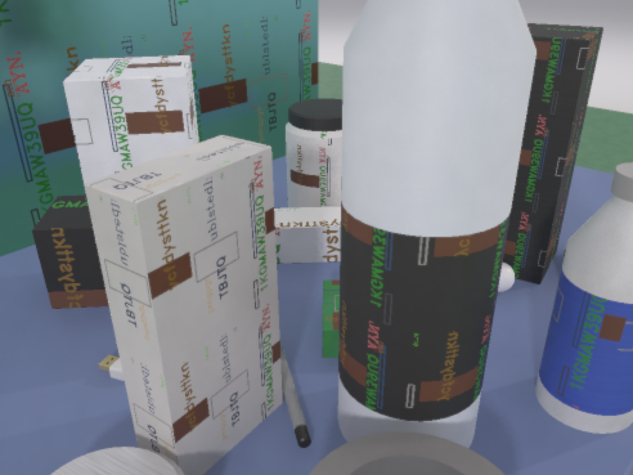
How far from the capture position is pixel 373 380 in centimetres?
33.0

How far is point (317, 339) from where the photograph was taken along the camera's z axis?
467mm

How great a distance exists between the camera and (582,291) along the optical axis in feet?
1.141

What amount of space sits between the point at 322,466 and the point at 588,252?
0.190 m

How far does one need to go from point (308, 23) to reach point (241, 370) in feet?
2.630

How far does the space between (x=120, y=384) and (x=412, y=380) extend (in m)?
0.217

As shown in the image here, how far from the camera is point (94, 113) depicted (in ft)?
1.184

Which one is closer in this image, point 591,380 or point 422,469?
point 422,469

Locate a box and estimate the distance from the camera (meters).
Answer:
(193, 295), 0.300 meters

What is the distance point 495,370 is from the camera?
433mm

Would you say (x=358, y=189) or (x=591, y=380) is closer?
(x=358, y=189)

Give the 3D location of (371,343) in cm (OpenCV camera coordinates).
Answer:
(2.9, 5.7, 32.0)

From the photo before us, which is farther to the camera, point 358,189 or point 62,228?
point 62,228

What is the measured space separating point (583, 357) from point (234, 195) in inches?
9.00

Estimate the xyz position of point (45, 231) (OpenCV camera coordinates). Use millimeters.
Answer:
(-216, -5, 473)

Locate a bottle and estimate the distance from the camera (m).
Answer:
[611, 304], 0.338 m

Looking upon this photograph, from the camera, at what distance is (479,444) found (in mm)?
369

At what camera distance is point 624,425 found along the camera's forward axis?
0.379 m

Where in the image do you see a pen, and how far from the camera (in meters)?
(293, 404), 0.389 meters

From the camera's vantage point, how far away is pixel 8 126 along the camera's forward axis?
70.8cm
